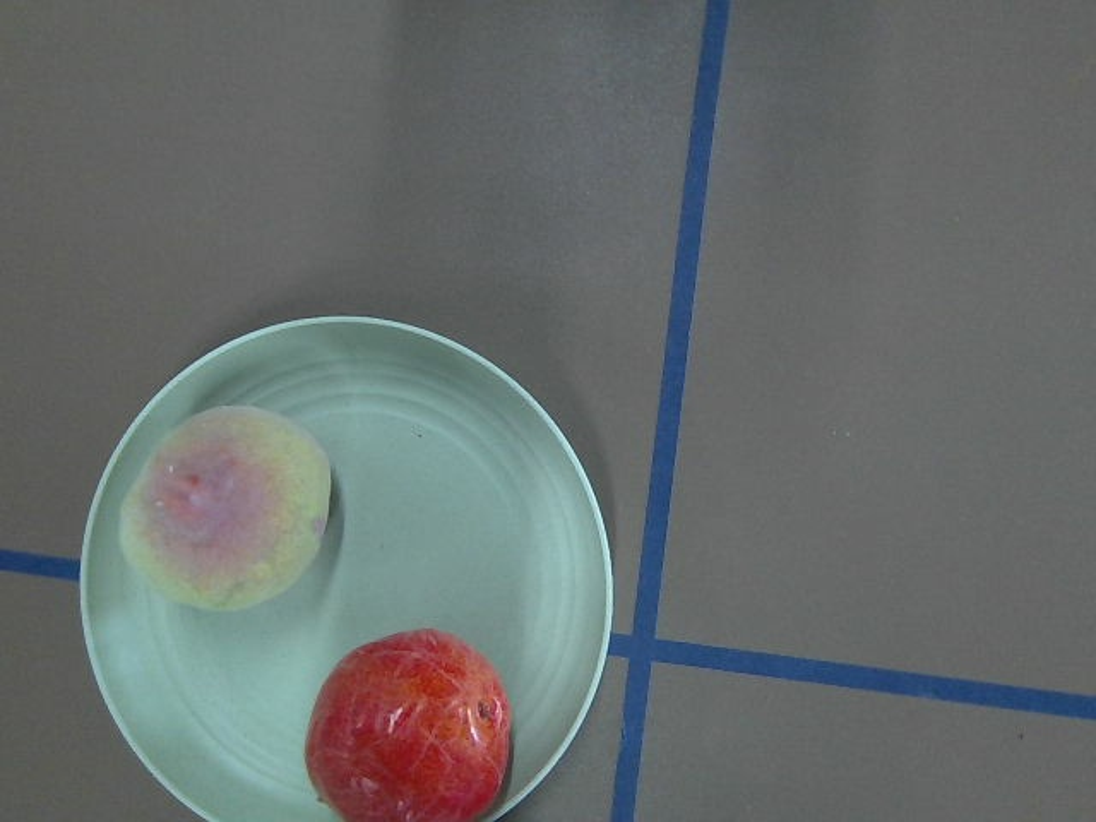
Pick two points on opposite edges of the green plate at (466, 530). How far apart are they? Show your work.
Real size ≈ 23.0 cm
Edges: (83, 569), (608, 569)
Apparent size = 608 − 83 = 525 px
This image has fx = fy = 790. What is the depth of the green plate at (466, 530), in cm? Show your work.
Distance from the camera = focal length × real size / apparent size = 790 × 23.0 / 525 = 34.6 cm
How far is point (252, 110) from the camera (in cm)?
37.2
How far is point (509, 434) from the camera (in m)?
0.348
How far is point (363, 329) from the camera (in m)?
0.345
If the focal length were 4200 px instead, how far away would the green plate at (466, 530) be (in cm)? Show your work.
Distance from the camera = focal length × real size / apparent size = 4200 × 23.0 / 525 = 184.0 cm
